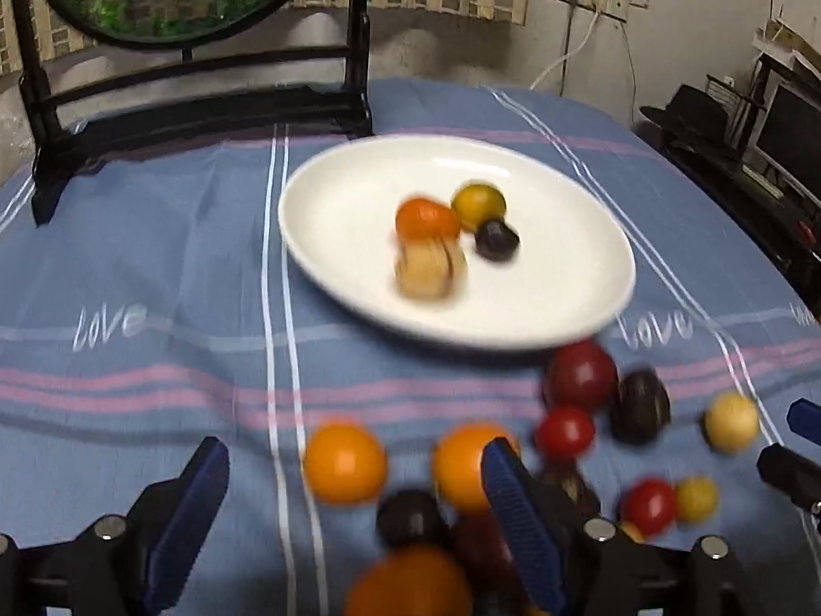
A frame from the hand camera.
<question>From the viewpoint of the camera, is the white plate at (569, 277) to the right or left of the small orange mandarin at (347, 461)?
A. right B. left</question>
<answer>A</answer>
<question>would the small orange mandarin travel farther from the camera or closer to it on its way to the white plate at (569, 277)?
A. closer B. farther</question>
<answer>B</answer>
<question>Regarding the picture, is the white plate at (569, 277) down or up from the small orange mandarin?
A. up B. down</question>
<answer>A</answer>
<question>Suppose the fingers open to 0.02 m. Is the small orange mandarin narrow enough to slip between them?
A. Yes B. No</question>
<answer>B</answer>
